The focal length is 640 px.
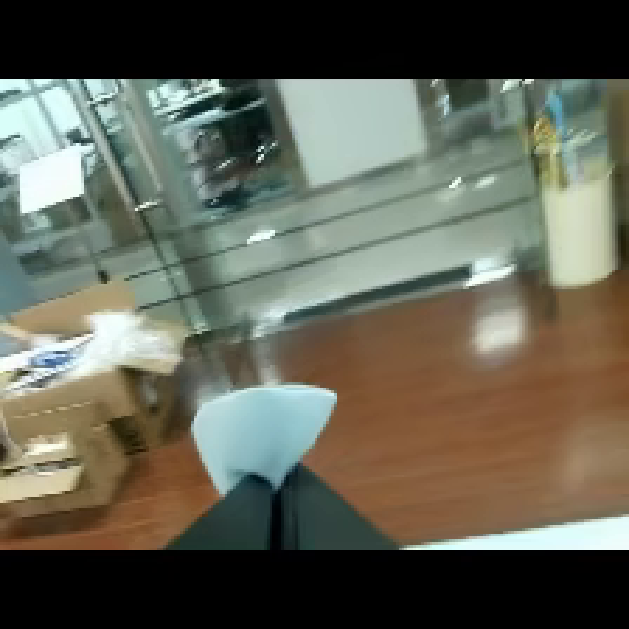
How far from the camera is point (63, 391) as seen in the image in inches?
83.70

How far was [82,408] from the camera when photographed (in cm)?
213.2

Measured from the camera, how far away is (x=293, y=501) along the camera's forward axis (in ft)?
0.541

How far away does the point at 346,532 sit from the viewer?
140 millimetres

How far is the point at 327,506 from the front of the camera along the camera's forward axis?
15.4cm
